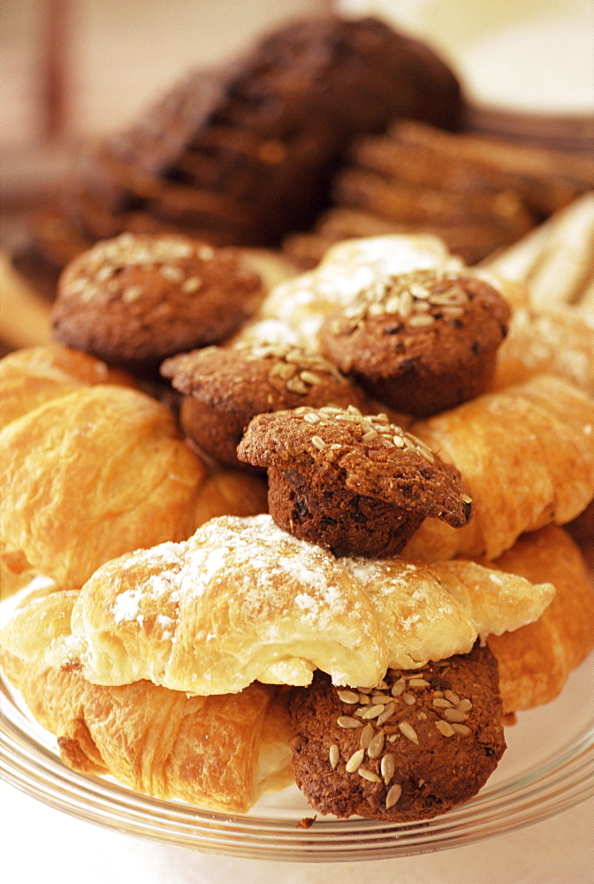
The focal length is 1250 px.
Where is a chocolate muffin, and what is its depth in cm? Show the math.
Location: (352, 479)
Edges: (239, 445), (468, 516)
Size in the image = √((468 - 239)² + (516 - 445)²) = 240 px
True size ≈ 6.8 cm
Depth = focal length × true size / size in the image = 1250 × 6.8 / 240 = 35.4 cm
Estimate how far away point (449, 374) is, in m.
0.395
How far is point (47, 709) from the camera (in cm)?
36.6
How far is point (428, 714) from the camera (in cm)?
34.1
